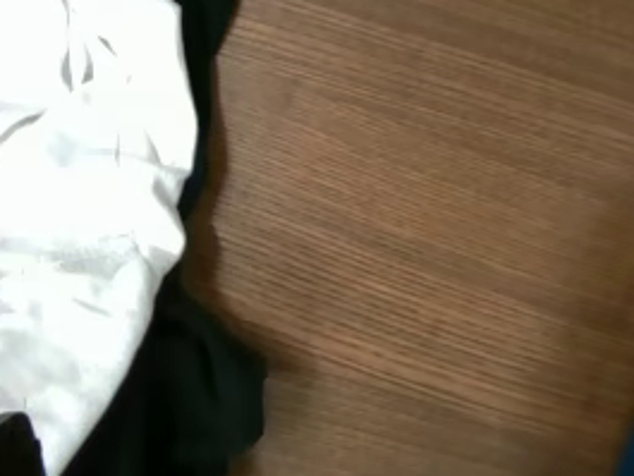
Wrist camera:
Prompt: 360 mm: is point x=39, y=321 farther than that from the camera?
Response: no

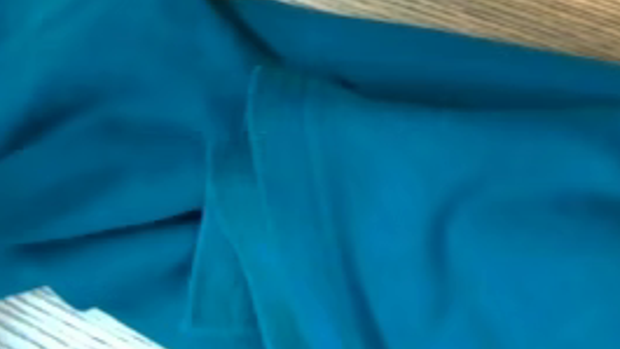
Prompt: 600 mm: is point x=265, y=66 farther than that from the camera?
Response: no

